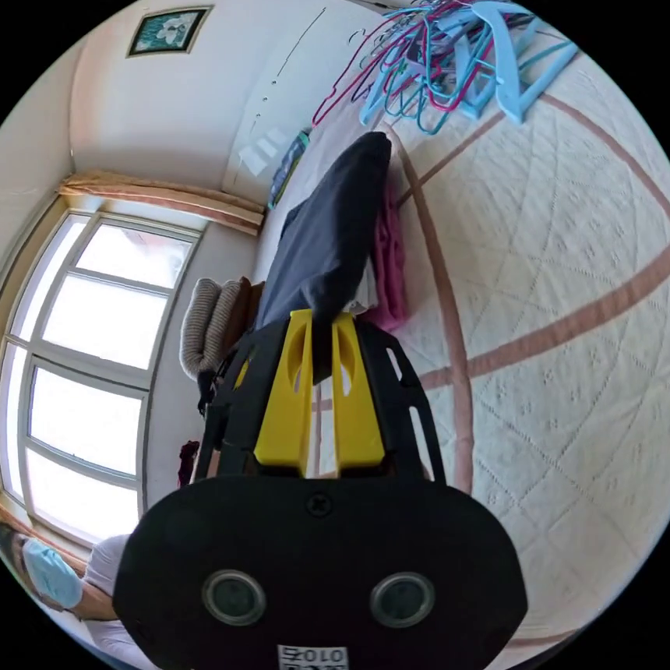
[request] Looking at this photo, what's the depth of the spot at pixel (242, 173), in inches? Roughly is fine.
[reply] 55 in
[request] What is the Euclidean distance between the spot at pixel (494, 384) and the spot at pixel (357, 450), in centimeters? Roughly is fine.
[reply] 10 cm
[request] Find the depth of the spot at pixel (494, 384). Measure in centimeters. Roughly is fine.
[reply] 10 cm
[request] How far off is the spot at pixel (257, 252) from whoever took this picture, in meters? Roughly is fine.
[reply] 1.46 m
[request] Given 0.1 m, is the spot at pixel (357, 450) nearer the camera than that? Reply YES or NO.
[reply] YES
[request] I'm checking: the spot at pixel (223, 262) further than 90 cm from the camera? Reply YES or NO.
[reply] YES
